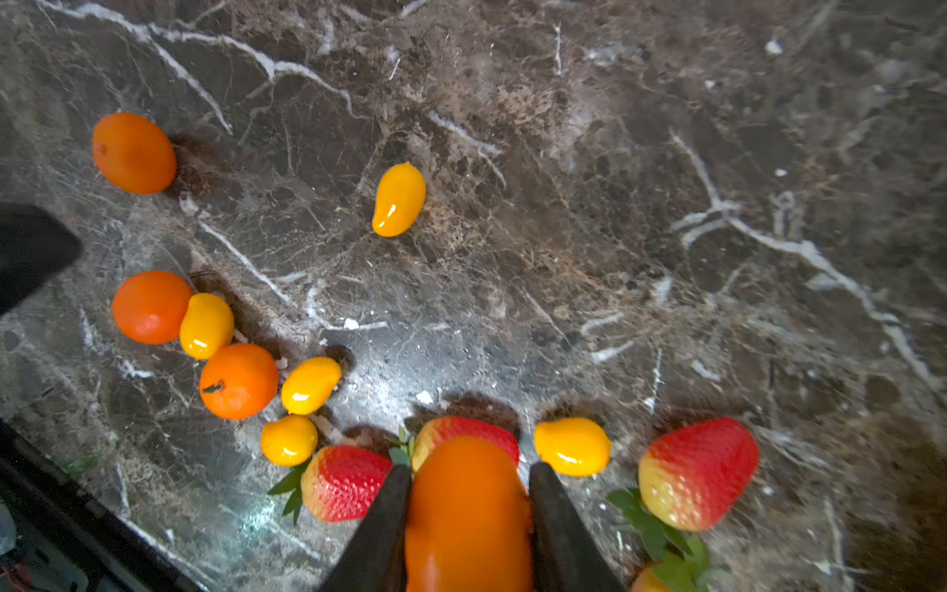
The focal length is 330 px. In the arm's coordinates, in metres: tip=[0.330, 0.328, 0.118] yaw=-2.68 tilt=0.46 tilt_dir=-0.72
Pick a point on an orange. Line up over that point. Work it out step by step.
Orange: at (469, 512)
Spot straight below the gripper: (469, 483)
Offset right in the image ≈ 0.003 m
Offset up in the image ≈ 0.004 m
Image right, in the arm's axes = (cos(yaw), sin(yaw)) = (cos(-2.68), sin(-2.68)) = (-0.895, -0.445)
Image up, in the arm's axes = (-sin(yaw), cos(yaw)) = (0.445, -0.895)
Move = offset right · image right + offset up · image up = 0.003 · (-0.895, -0.445) + 0.004 · (0.445, -0.895) = (-0.001, -0.005) m
Target = tip + move = (0.330, 0.328) + (-0.001, -0.005) = (0.329, 0.323) m
Distance to move = √((-0.001)² + (-0.005)²) = 0.005 m
Already lined up (within 0.02 m)? 0.005 < 0.02, so yes
